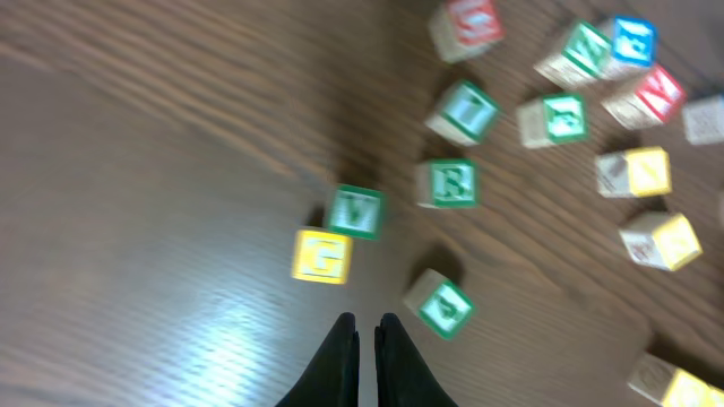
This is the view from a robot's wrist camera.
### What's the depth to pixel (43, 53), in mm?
Its depth is about 227 mm.

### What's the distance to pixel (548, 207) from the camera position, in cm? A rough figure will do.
Roughly 28 cm from the viewpoint.

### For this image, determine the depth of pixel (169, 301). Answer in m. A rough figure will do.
About 0.24 m.

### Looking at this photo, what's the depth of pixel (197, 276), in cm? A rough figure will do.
Around 24 cm.

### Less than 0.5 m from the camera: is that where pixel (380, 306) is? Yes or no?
yes

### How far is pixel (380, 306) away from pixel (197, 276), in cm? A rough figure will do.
Approximately 13 cm.

